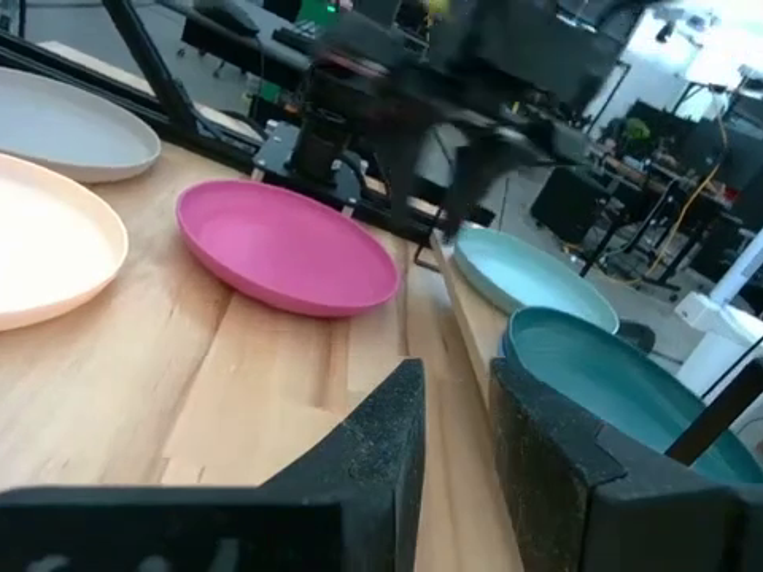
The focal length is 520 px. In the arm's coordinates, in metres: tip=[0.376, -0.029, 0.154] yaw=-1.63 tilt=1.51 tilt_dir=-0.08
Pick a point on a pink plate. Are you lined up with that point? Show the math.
Pink plate: at (283, 248)
Going straight down, the gripper lands: below the image
Error right in the image ≈ -0.077 m
Error up in the image ≈ 0.352 m
Image right, in the arm's axes = (cos(yaw), sin(yaw)) = (cos(-1.63), sin(-1.63)) = (-0.059, -0.998)
Image up, in the arm's axes = (-sin(yaw), cos(yaw)) = (0.998, -0.059)
Move = error right × image right + error up × image up = -0.077 × (-0.059, -0.998) + 0.352 × (0.998, -0.059) = (0.356, 0.056) m
Target = tip + move = (0.376, -0.029) + (0.356, 0.056) = (0.732, 0.027) m
Distance to move = √(0.356² + 0.056²) = 0.360 m
Lined up (within 0.02 m)? 0.360 ≥ 0.02, so no
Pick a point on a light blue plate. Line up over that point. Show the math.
Light blue plate: at (514, 272)
Going straight down, the gripper lands: below the image
Error right in the image ≈ 0.143 m
Error up in the image ≈ 0.407 m
Image right, in the arm's axes = (cos(yaw), sin(yaw)) = (cos(-1.63), sin(-1.63)) = (-0.059, -0.998)
Image up, in the arm's axes = (-sin(yaw), cos(yaw)) = (0.998, -0.059)
Move = error right × image right + error up × image up = 0.143 × (-0.059, -0.998) + 0.407 × (0.998, -0.059) = (0.398, -0.167) m
Target = tip + move = (0.376, -0.029) + (0.398, -0.167) = (0.774, -0.196) m
Distance to move = √(0.398² + (-0.167)²) = 0.432 m
Already lined up (within 0.02 m)? 0.432 ≥ 0.02, so no
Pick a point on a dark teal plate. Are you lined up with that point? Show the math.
Dark teal plate: at (555, 347)
Going straight down, the gripper lands: below the image
Error right in the image ≈ 0.154 m
Error up in the image ≈ 0.263 m
Image right, in the arm's axes = (cos(yaw), sin(yaw)) = (cos(-1.63), sin(-1.63)) = (-0.059, -0.998)
Image up, in the arm's axes = (-sin(yaw), cos(yaw)) = (0.998, -0.059)
Move = error right × image right + error up × image up = 0.154 × (-0.059, -0.998) + 0.263 × (0.998, -0.059) = (0.253, -0.169) m
Target = tip + move = (0.376, -0.029) + (0.253, -0.169) = (0.629, -0.198) m
Distance to move = √(0.253² + (-0.169)²) = 0.304 m
Lined up (within 0.02 m)? 0.304 ≥ 0.02, so no
